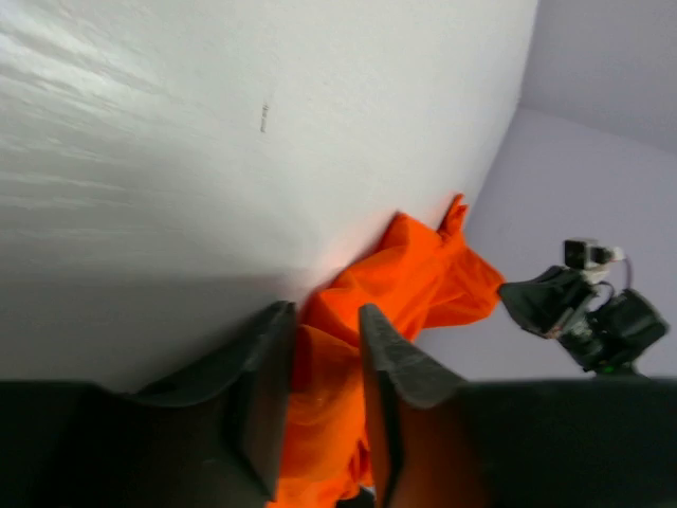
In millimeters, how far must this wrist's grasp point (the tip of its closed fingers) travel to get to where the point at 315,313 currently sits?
27

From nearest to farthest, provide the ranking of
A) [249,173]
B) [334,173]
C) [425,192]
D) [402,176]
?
[249,173]
[334,173]
[402,176]
[425,192]

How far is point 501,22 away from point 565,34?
34.0cm

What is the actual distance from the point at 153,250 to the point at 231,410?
0.034 meters

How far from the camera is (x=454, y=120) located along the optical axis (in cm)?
28.9

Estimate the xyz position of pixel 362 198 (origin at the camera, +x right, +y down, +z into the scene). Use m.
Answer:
(0.009, -0.026, 0.177)

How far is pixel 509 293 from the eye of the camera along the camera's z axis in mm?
527

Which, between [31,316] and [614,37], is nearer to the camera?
[31,316]

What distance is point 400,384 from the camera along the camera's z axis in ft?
0.237

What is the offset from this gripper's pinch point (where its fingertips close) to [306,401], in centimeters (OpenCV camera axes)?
(-0.7, 3.5, 0.1)

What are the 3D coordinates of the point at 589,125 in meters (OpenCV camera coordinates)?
(0.493, -0.267, 0.814)

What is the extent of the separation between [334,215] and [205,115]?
0.084m

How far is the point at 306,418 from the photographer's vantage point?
0.150 m

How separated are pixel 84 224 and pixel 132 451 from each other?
0.123 feet

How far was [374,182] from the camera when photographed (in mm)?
185

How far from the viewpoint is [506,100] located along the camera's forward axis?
56.1 cm

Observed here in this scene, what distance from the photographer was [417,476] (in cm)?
5.0

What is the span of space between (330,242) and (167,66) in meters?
0.107

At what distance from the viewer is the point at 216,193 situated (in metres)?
0.088

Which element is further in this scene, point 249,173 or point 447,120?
point 447,120

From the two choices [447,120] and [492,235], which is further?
[492,235]

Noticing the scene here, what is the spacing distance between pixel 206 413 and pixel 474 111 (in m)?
0.360

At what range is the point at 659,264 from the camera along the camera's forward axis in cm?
79.0

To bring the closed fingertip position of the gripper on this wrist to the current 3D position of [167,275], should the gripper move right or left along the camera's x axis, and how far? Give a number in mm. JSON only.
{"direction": "left", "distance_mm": 30}

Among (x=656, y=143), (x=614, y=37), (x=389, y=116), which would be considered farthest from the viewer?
(x=656, y=143)

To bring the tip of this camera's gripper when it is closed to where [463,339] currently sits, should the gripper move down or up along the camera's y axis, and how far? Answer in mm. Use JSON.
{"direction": "down", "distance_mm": 160}

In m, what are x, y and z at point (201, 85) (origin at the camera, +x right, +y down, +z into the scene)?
(-0.024, -0.030, 0.072)
